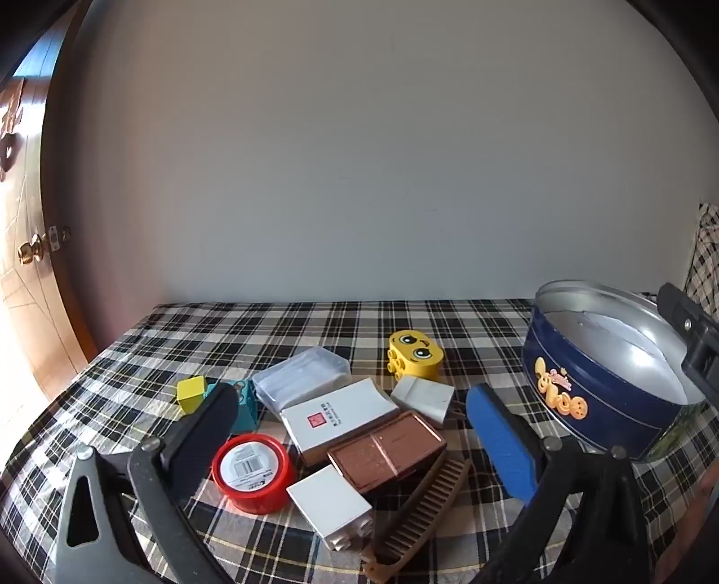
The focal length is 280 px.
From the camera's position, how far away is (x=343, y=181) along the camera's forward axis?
35.6 centimetres

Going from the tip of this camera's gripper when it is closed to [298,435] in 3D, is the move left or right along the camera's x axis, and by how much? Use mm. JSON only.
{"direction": "left", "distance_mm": 36}

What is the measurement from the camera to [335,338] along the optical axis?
33.1 centimetres

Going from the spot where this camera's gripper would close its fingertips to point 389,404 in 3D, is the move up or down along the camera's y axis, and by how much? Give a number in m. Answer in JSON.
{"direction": "down", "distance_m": 0.036}

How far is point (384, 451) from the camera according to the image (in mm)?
163

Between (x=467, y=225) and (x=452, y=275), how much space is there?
0.079 m

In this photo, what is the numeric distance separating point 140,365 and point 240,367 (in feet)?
0.515

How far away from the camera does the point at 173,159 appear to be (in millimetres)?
350

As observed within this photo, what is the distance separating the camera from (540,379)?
0.661 ft

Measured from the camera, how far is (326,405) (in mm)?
192

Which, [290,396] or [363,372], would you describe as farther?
[363,372]

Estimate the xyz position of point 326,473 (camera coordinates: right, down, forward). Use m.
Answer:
(-0.014, 0.095, 0.136)

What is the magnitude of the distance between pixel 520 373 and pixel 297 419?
0.222 m

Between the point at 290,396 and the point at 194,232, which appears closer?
the point at 290,396

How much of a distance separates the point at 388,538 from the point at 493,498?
0.076 meters

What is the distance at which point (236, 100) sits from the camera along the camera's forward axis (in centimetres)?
30.7

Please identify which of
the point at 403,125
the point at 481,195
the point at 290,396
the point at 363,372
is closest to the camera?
the point at 290,396

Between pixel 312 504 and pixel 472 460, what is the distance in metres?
0.118

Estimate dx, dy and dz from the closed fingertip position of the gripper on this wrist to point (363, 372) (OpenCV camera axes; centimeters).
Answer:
(1.2, 3.0, 13.8)

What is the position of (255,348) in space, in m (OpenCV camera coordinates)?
(-0.115, 0.050, 0.315)

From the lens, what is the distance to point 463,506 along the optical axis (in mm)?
131

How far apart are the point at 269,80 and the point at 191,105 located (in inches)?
5.75

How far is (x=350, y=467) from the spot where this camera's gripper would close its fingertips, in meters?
0.071

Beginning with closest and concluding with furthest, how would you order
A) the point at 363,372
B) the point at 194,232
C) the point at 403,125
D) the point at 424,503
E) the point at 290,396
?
the point at 424,503, the point at 290,396, the point at 363,372, the point at 403,125, the point at 194,232

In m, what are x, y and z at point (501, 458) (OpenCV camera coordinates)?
(0.050, 0.051, 0.072)

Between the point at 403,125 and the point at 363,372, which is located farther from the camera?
the point at 403,125

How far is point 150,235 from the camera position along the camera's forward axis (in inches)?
16.18
